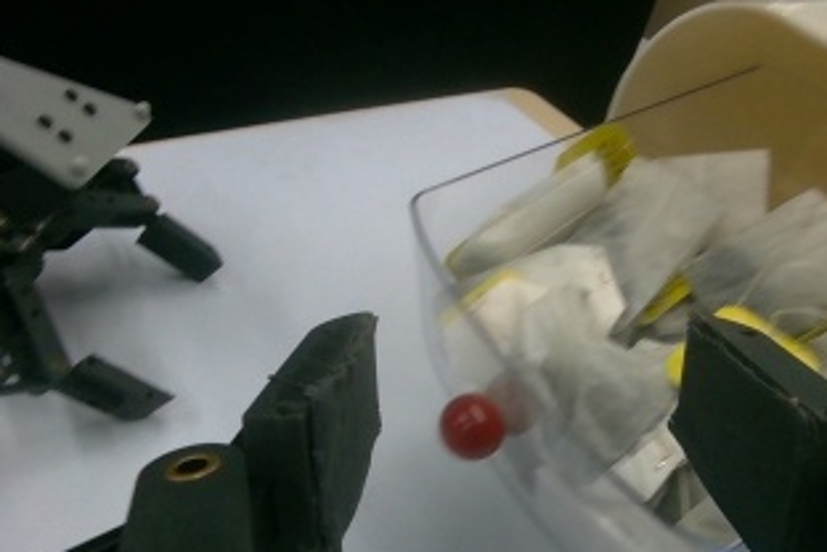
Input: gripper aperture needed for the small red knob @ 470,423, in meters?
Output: It measures about 0.016 metres.
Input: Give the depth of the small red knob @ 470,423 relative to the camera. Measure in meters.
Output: Roughly 0.146 metres from the viewpoint.
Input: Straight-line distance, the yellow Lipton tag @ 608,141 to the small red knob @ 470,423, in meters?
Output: Around 0.102 metres.
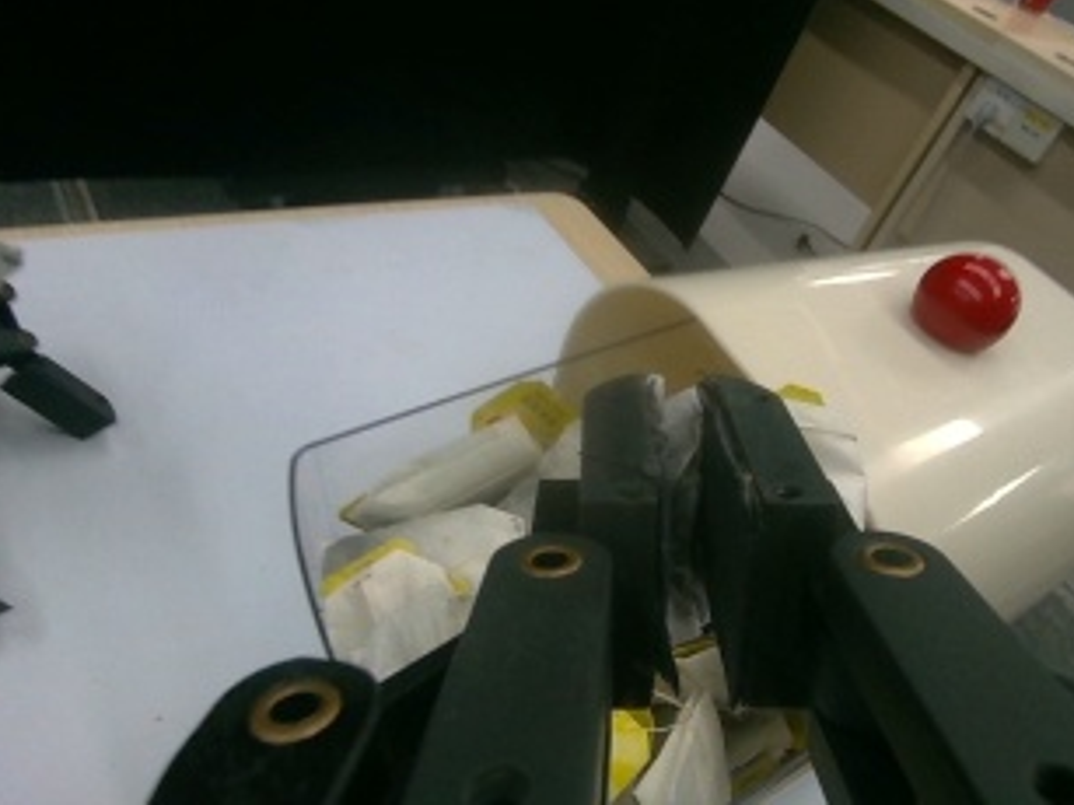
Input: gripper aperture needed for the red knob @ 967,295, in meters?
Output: It measures about 0.027 metres.
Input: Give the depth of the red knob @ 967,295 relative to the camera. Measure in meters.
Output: Roughly 0.198 metres from the viewpoint.
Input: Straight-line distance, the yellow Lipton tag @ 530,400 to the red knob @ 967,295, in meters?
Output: Around 0.120 metres.
